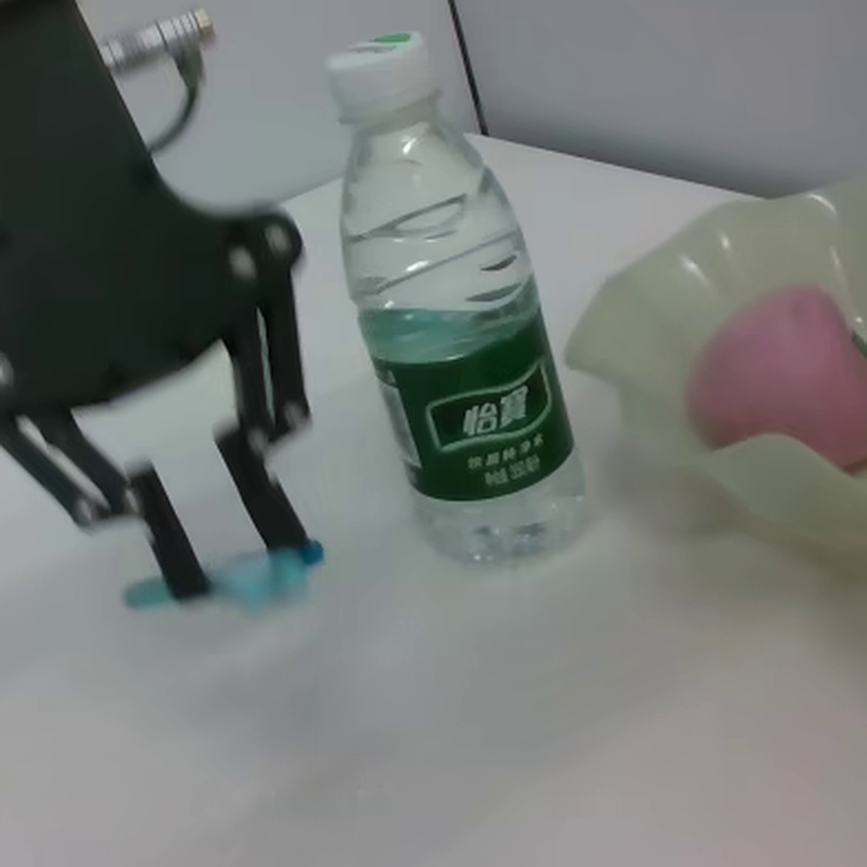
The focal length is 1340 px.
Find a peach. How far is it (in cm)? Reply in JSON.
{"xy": [788, 375], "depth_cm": 43.5}
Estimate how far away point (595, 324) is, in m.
0.475
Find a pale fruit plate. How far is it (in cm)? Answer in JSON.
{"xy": [650, 338], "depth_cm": 48.9}
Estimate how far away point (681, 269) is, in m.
0.511
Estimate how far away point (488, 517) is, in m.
0.450
